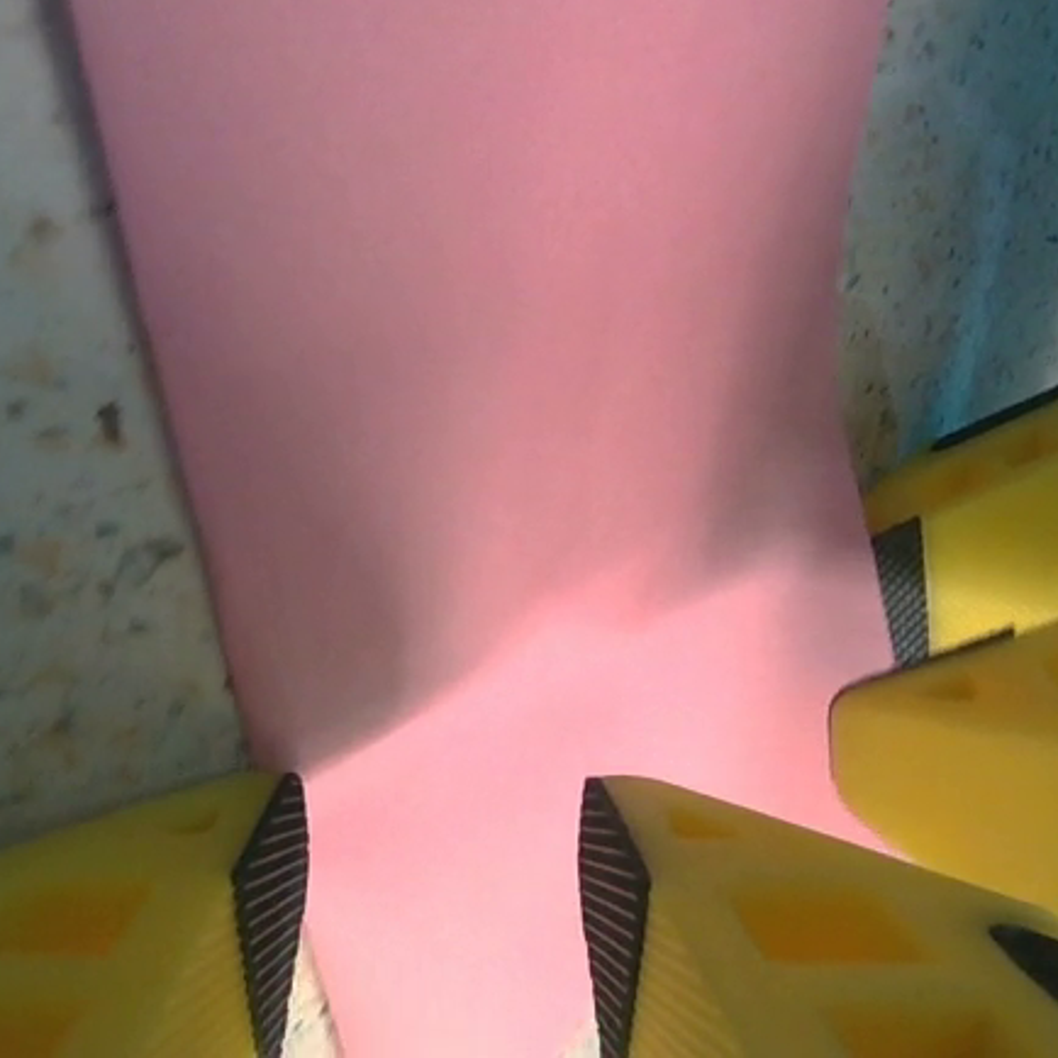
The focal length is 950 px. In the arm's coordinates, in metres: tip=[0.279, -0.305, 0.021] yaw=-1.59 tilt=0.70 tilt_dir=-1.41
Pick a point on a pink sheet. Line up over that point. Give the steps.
Pink sheet: at (481, 166)
Spot straight below the gripper: (380, 768)
Offset right in the image ≈ 0.012 m
Offset up in the image ≈ 0.061 m
Image right, in the arm's axes = (cos(yaw), sin(yaw)) = (cos(-1.59), sin(-1.59)) = (-0.019, -1.000)
Image up, in the arm's axes = (-sin(yaw), cos(yaw)) = (1.000, -0.019)
Move = offset right * image right + offset up * image up = 0.012 * (-0.019, -1.000) + 0.061 * (1.000, -0.019) = (0.061, -0.013) m
Target = tip + move = (0.279, -0.305) + (0.061, -0.013) = (0.340, -0.318) m
Length of the move = sqrt(0.061^2 + (-0.013)^2) = 0.062 m
Lined up already (within 0.02 m)? 0.062 >= 0.02, so no
